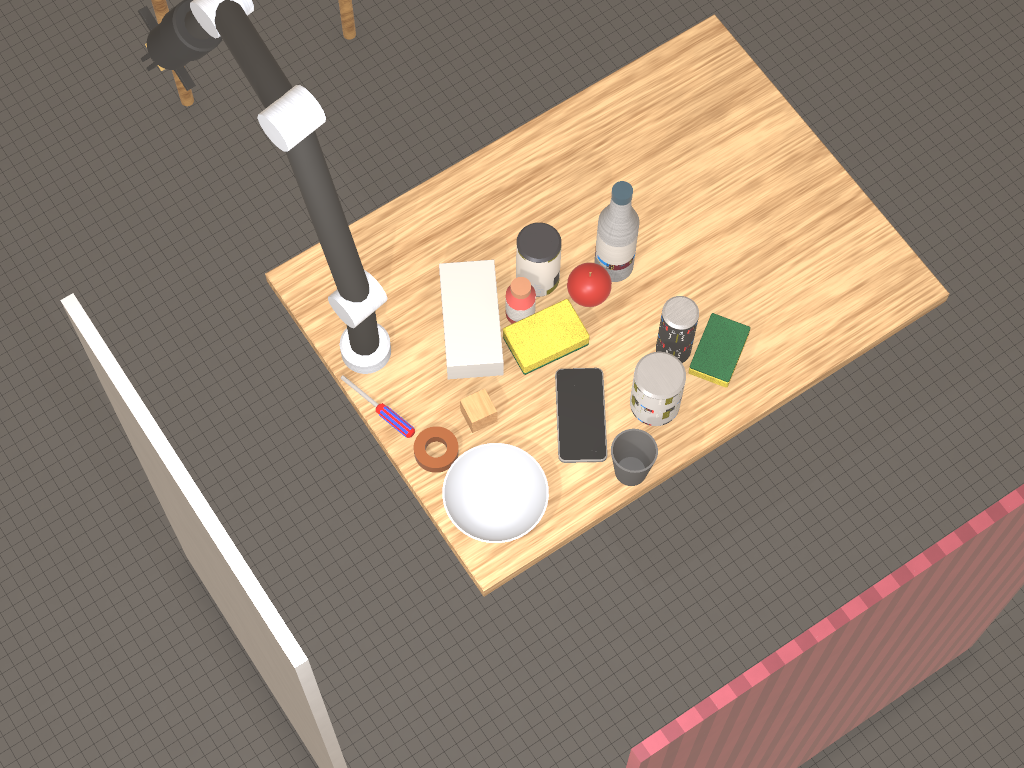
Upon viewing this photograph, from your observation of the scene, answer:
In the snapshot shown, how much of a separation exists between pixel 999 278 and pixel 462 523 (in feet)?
5.45

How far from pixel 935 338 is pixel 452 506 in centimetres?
150.1

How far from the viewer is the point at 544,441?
109.66 inches

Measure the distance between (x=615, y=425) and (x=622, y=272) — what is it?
23.8 cm

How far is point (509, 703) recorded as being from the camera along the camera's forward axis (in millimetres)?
3563

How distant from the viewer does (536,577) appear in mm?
3660

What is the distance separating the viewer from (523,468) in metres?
2.75

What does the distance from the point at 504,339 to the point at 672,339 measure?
26.0 centimetres

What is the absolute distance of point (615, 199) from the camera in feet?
8.82

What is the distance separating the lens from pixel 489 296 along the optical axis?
9.266ft

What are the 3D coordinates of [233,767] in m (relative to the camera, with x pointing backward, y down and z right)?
(-3.514, 0.706, -0.513)

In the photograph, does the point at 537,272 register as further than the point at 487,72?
No

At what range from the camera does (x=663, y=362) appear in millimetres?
2715

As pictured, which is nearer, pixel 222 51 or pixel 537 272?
pixel 537 272

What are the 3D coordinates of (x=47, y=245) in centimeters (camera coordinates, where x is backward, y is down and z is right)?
(-393.8, -28.6, -95.9)

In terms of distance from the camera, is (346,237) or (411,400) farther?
(411,400)

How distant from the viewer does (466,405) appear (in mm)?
2763
